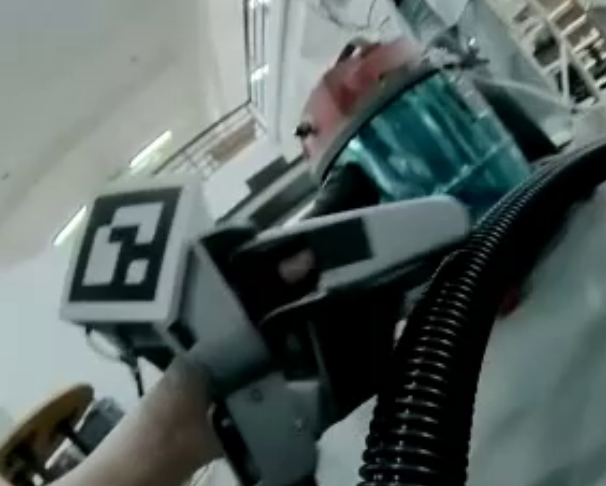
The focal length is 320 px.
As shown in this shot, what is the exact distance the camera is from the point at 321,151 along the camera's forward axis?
20.95 inches

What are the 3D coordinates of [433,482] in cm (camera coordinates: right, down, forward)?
(3.7, 7.4, 7.7)

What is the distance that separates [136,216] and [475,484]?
0.952 ft

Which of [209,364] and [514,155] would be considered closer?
[209,364]

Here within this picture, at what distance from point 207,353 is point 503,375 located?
29.6 cm

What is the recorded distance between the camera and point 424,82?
0.454 metres

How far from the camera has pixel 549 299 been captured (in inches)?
12.39

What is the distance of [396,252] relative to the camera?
0.137 meters

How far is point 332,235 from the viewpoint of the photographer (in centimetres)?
14.3

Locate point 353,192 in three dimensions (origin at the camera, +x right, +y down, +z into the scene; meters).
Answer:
(0.073, -0.077, 0.500)

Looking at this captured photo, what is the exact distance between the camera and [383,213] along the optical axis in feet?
0.473

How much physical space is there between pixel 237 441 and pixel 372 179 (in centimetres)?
43.3

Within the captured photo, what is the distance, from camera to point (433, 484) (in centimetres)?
7.7

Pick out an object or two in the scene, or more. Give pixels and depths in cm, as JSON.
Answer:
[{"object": "hose", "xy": [430, 411], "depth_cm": 9.1}]

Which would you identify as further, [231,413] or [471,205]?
[471,205]

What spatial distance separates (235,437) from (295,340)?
0.178 ft

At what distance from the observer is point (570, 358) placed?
0.213 meters

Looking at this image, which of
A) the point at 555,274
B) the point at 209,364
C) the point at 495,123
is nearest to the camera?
the point at 209,364
